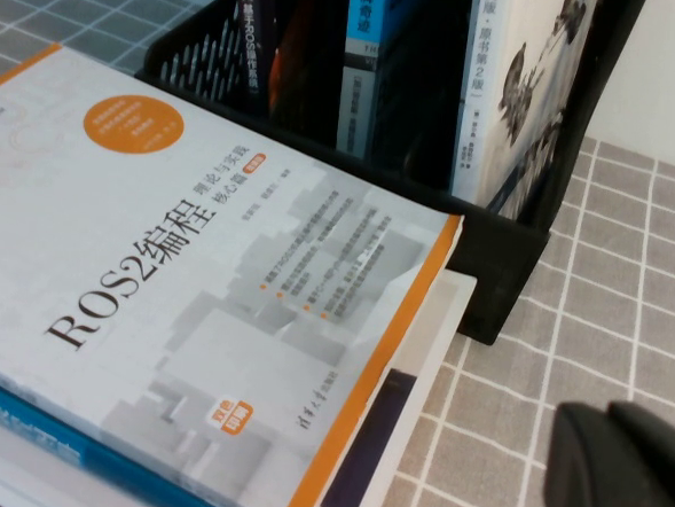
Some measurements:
Distance, the blue book at pixel (30, 429) to the surface at (29, 488)? 2.2 cm.
In this picture, how far from the camera is the blue book at pixel (30, 429)? 26.7 cm.
Is the surface at (36, 254) nearer the camera than the surface at (572, 153), or is it the reverse? The surface at (36, 254).
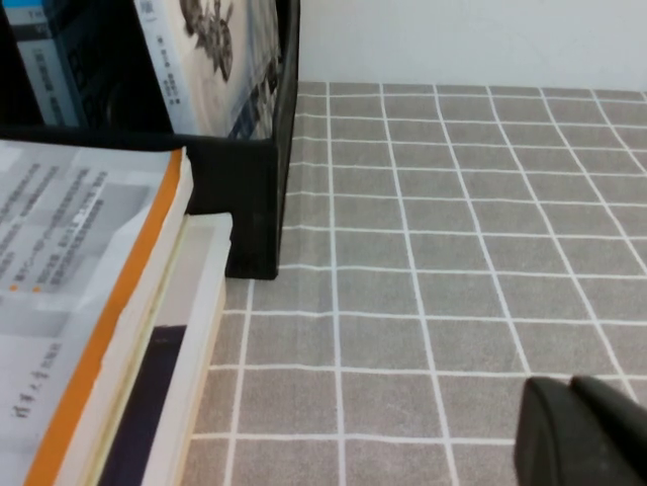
Distance, the book stand at pixel (252, 192) to the table at pixel (454, 203)? 17.4 cm.
In this picture, how far from the camera is the book stand at pixel (252, 192)? 31.8 cm.
Is the surface at (563, 26) nearer the camera than the table at pixel (454, 203), or is it the reverse? The table at pixel (454, 203).
